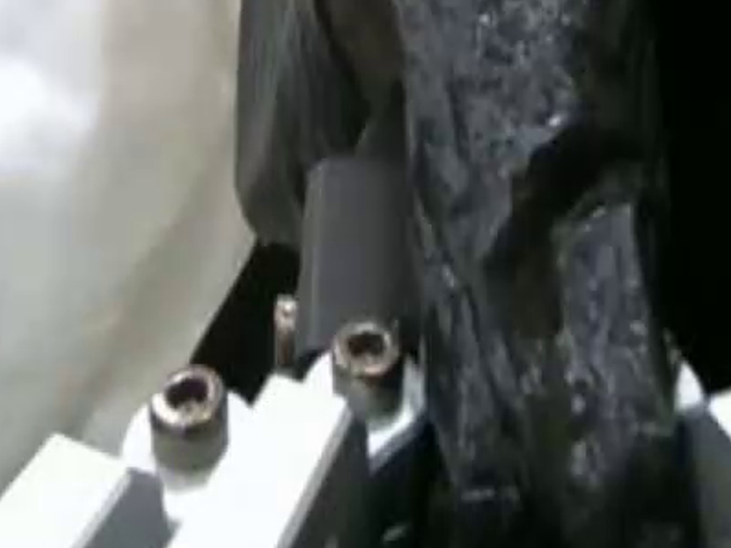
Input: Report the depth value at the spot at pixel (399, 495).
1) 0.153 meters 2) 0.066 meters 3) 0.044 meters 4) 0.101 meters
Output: 4
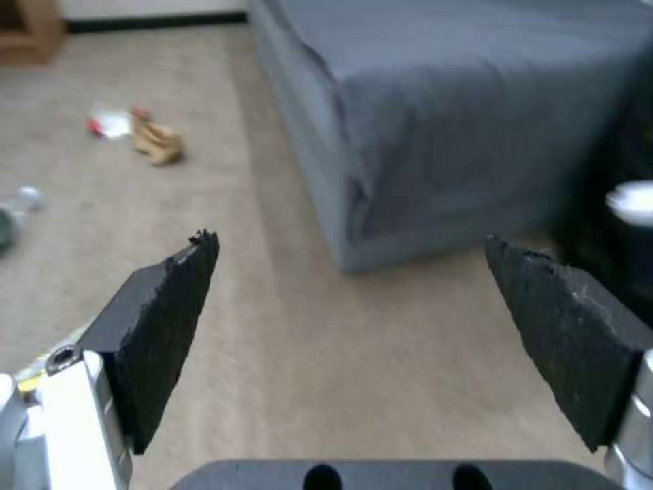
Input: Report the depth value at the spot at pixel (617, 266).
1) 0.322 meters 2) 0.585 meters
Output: 2
